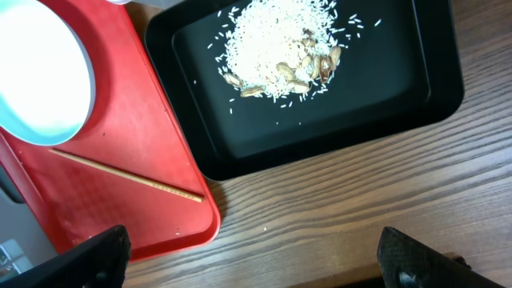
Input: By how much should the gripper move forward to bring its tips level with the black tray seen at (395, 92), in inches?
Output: About 7.8in.
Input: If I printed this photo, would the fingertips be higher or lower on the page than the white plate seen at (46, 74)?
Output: In the photo, the fingertips appear lower than the white plate seen at (46, 74).
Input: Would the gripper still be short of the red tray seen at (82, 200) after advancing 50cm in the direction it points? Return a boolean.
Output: false
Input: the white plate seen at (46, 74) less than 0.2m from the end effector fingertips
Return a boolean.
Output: false
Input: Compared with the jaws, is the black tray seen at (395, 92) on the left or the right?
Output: Right, no doubt.
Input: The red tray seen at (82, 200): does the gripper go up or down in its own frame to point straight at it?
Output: Move down.
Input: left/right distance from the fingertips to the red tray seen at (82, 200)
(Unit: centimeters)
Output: Something like 26.3cm left.
